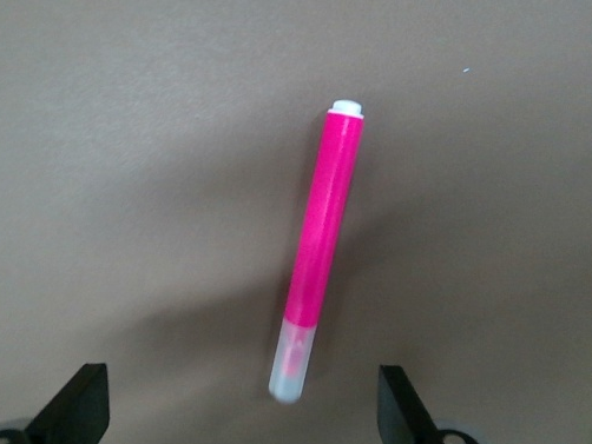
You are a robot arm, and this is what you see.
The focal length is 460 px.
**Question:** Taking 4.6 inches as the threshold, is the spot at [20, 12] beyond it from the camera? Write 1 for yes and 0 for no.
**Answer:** 1

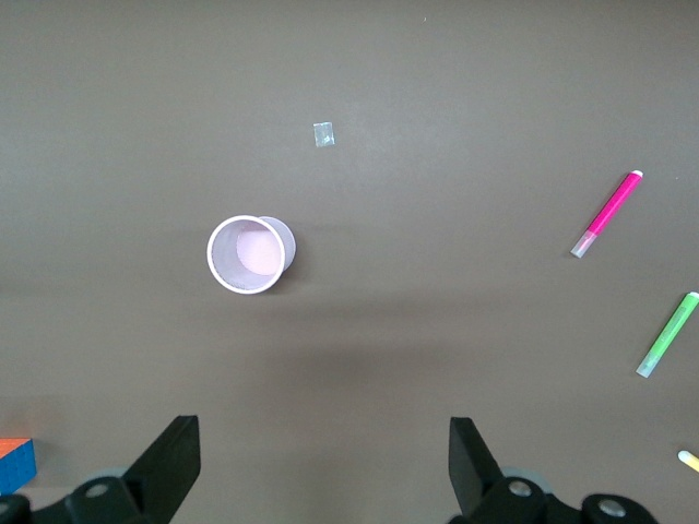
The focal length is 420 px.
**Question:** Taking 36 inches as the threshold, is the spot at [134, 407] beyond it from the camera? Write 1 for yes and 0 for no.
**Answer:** 0

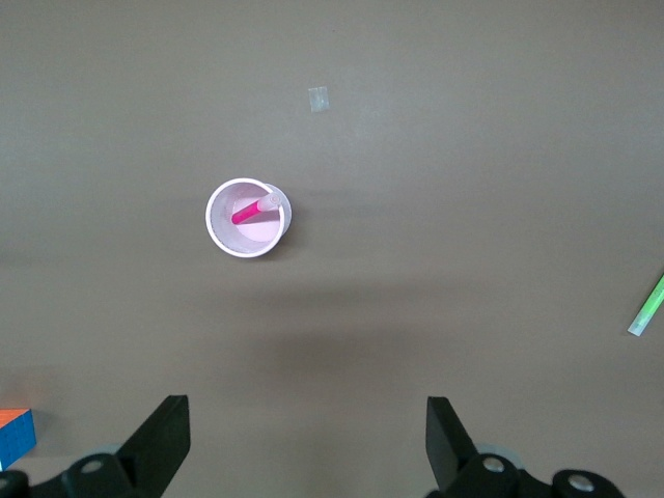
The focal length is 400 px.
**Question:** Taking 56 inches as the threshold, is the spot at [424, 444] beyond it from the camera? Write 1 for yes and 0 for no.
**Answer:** 0

